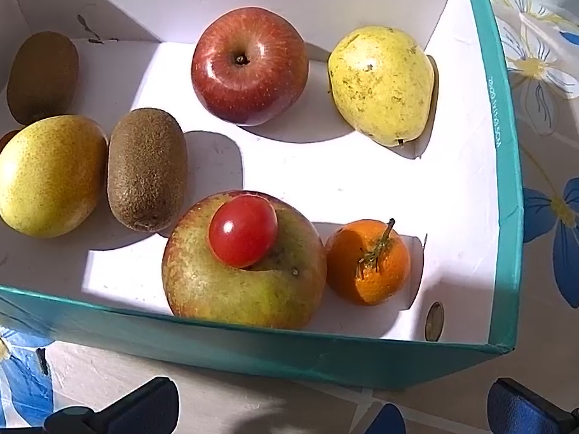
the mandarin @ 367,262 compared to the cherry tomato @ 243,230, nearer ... cherry tomato
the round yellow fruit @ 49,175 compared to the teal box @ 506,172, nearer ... teal box
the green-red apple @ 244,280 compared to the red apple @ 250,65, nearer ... green-red apple
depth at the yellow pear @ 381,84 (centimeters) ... 23.1
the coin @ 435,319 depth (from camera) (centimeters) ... 20.8
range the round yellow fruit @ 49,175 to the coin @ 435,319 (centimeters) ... 18.9
